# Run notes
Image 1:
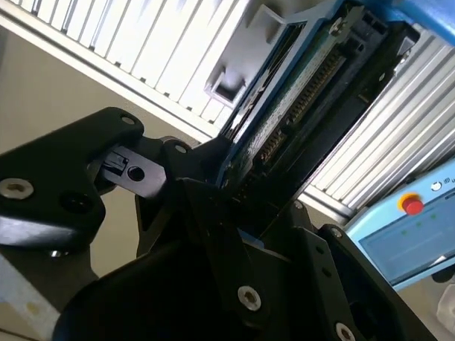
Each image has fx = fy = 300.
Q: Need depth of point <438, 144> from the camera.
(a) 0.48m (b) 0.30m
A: a
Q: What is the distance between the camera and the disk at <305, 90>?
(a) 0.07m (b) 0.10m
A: b
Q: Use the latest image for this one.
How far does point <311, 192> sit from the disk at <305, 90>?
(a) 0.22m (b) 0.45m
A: b
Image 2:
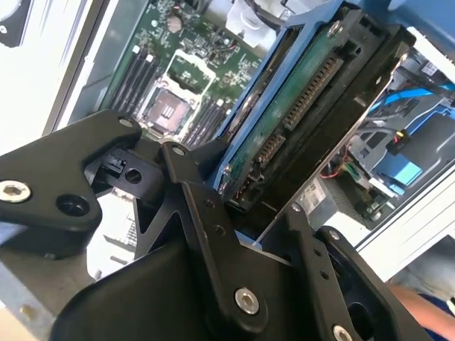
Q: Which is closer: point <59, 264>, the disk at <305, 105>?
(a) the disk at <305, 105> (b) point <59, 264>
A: b
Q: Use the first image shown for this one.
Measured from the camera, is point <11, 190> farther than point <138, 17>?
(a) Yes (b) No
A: b
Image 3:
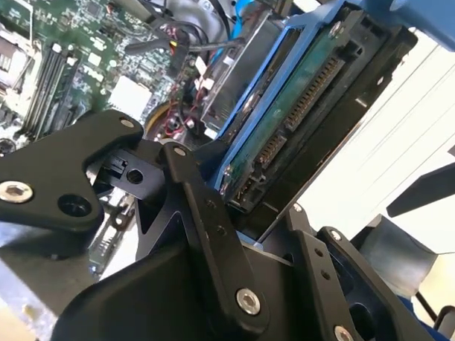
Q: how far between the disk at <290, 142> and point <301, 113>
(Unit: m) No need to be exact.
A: 0.01m
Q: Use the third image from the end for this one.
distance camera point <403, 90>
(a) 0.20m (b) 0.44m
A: b
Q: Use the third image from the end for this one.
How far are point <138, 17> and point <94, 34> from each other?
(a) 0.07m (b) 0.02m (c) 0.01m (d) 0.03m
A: a
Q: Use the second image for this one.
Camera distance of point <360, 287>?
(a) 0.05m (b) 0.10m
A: b
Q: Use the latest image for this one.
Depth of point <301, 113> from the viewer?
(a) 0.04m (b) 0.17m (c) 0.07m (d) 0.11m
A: d
